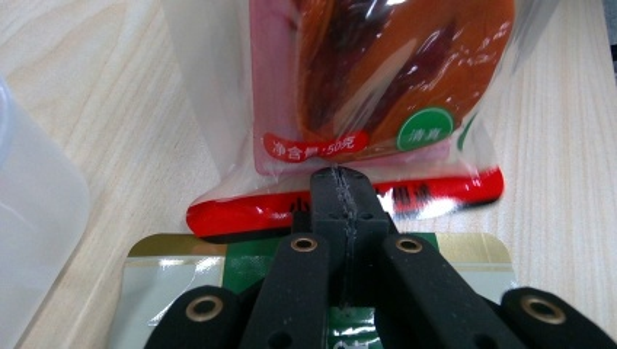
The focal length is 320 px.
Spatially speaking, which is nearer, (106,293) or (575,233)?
(106,293)

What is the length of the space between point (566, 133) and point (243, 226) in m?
0.15

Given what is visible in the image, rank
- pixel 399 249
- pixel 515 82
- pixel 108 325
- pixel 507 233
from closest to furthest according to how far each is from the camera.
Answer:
pixel 399 249 < pixel 108 325 < pixel 507 233 < pixel 515 82

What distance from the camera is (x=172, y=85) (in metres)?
0.13

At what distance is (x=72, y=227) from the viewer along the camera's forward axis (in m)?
0.09

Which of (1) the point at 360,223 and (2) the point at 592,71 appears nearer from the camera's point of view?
(1) the point at 360,223

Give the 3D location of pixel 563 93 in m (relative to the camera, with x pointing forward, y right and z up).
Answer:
(0.151, 0.123, 0.039)

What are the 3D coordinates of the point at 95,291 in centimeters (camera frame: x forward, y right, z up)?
(9.5, -6.5, -3.5)

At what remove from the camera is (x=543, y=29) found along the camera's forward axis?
0.17 m

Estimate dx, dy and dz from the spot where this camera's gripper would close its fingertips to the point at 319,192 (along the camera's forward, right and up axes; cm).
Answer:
(-2.9, -0.7, 0.3)

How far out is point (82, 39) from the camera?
13.3 cm

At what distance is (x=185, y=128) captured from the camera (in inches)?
4.76

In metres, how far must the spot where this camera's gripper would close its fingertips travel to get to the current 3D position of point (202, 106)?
0.06

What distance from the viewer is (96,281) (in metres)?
0.10

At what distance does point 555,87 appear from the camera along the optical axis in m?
0.15

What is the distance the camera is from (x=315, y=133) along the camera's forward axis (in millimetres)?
103

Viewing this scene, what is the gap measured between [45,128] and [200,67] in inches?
2.39

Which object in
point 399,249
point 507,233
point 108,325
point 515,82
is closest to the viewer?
point 399,249

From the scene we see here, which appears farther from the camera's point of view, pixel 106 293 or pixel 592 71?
pixel 592 71

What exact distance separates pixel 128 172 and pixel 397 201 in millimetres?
94

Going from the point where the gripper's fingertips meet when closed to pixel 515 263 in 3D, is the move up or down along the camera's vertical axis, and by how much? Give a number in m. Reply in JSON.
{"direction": "down", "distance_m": 0.025}

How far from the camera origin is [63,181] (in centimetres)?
9.3

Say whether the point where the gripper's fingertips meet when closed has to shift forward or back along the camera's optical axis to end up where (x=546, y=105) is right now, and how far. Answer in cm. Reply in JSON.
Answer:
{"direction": "forward", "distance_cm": 3.4}

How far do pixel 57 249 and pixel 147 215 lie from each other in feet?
0.08

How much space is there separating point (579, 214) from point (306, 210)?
11.3 cm

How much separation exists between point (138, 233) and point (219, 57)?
79 millimetres

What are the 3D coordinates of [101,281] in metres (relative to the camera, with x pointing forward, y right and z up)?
(0.096, -0.064, -0.033)
